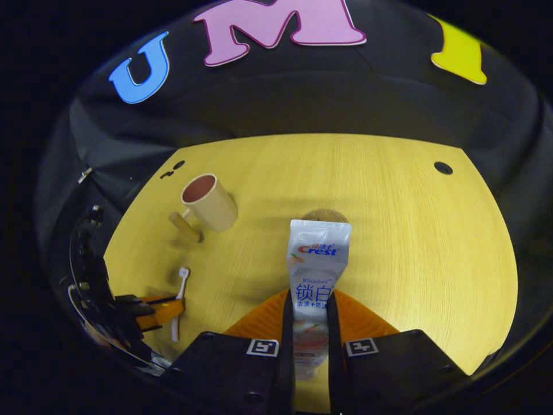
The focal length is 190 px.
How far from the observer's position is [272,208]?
381 mm

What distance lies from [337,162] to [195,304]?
1.542ft

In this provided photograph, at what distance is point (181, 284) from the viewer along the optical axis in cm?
30.4

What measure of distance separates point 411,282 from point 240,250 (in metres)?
0.297

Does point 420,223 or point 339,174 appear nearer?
point 420,223

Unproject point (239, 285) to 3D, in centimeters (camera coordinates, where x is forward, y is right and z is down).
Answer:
(28.2, -6.7, 14.4)

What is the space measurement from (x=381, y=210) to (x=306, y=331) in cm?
29.2

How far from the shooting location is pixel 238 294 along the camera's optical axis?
0.271 m

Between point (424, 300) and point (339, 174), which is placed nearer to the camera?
point (424, 300)

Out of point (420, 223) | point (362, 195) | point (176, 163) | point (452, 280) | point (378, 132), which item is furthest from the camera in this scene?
point (176, 163)

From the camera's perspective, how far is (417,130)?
0.374 meters

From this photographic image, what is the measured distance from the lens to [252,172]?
481 millimetres

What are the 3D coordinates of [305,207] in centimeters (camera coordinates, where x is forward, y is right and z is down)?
(36.1, 5.6, -0.1)

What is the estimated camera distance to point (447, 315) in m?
0.141

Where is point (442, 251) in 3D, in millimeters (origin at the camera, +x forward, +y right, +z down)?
(215, 278, 85)

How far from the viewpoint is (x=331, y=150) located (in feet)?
1.542

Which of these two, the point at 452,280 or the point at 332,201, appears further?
the point at 332,201

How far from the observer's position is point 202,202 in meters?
0.294

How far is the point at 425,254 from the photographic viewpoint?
225mm

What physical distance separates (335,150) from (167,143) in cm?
70.0

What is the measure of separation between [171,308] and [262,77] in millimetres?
574

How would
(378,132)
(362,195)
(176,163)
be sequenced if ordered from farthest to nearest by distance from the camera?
(176,163) > (378,132) > (362,195)

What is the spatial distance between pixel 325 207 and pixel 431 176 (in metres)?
0.285
